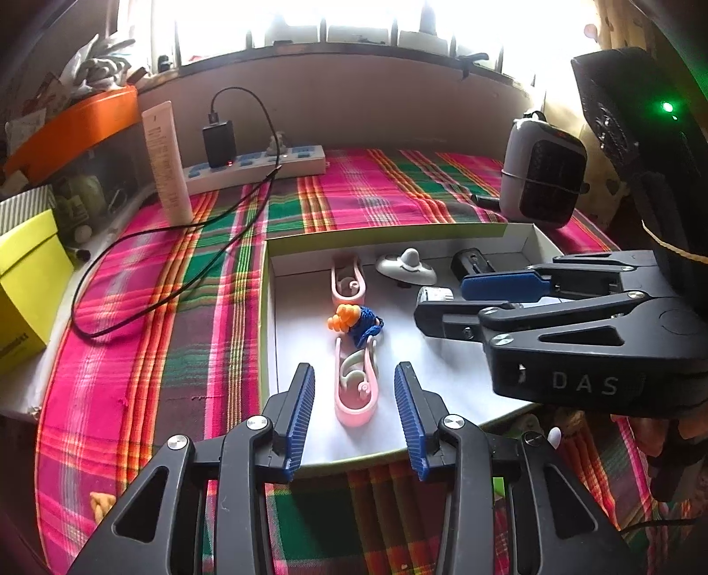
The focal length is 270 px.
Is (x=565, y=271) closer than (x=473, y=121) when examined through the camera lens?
Yes

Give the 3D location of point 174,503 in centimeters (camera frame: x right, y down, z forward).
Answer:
(-4.3, 4.9, 4.1)

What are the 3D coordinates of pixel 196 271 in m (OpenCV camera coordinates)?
(-0.135, -0.025, 0.207)

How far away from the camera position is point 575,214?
1.133ft

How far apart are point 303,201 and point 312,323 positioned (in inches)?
6.70

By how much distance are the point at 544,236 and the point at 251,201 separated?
319 millimetres

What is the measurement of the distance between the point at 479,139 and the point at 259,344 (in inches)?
25.68

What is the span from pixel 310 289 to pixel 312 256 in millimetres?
24

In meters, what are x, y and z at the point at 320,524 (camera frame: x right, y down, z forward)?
(-0.015, 0.104, 0.094)

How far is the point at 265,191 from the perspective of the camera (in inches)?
12.30

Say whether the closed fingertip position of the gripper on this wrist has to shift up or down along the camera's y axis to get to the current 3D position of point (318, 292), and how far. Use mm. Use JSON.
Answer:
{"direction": "up", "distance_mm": 40}

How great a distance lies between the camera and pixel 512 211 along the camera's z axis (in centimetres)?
26.7

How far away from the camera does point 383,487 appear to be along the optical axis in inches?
4.25

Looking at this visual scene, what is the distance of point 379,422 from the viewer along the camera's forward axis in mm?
130

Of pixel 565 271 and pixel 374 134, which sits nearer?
pixel 565 271

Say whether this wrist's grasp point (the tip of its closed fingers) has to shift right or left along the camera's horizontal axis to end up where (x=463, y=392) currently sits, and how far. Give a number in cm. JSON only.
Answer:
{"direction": "right", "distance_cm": 6.3}

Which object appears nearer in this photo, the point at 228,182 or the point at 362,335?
the point at 362,335

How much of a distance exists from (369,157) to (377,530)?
1.548 ft

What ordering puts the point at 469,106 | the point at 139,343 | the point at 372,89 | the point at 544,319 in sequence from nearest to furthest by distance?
the point at 544,319 < the point at 139,343 < the point at 372,89 < the point at 469,106

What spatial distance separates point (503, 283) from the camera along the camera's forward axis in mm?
141

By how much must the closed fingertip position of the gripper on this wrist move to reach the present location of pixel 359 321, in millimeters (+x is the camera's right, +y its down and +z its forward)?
(3, -23, 24)

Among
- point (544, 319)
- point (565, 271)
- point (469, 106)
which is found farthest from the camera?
point (469, 106)

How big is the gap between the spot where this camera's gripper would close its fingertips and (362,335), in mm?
28

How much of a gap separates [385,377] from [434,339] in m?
0.042

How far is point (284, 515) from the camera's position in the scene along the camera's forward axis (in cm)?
9.6

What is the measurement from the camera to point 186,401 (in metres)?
0.132

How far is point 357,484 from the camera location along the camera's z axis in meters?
0.109
